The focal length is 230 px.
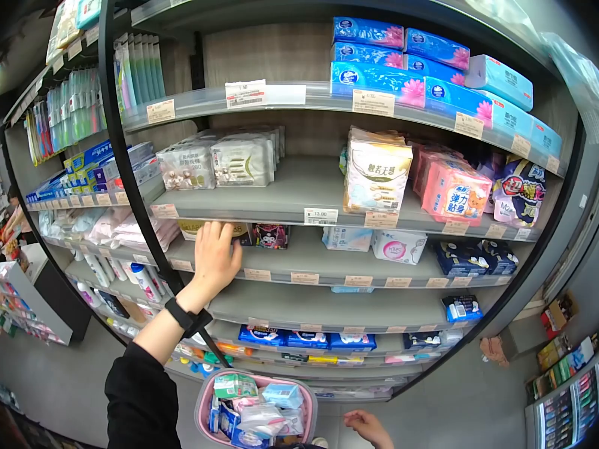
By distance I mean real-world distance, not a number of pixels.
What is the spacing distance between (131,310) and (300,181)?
0.935 m

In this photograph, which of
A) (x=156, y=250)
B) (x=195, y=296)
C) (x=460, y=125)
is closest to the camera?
(x=460, y=125)

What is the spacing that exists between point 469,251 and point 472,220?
0.159 metres

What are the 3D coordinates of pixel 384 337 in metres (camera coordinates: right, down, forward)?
(0.300, 0.389, 0.694)

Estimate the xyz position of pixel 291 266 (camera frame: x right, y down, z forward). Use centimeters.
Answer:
(-1.6, 8.7, 47.7)

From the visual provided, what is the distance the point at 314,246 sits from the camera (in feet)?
1.726

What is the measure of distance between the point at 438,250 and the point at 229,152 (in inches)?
19.58

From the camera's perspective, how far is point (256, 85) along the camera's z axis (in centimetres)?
25.6

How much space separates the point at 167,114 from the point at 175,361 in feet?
4.982

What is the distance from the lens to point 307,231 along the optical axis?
0.557m

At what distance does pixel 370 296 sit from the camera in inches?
24.71

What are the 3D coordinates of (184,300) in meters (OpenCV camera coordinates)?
(-0.197, 0.129, 0.345)

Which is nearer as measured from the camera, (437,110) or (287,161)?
(437,110)

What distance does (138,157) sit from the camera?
458mm

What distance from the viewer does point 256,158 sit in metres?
0.404

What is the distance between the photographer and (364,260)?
48.8cm

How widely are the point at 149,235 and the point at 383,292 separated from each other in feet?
2.065

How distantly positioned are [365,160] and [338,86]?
0.112m

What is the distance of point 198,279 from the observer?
1.225ft

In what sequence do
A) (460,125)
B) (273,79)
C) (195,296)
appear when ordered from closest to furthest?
(460,125), (195,296), (273,79)

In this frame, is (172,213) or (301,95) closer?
(301,95)

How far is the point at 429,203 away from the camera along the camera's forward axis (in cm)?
36.4

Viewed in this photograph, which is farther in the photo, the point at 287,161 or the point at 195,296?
the point at 287,161
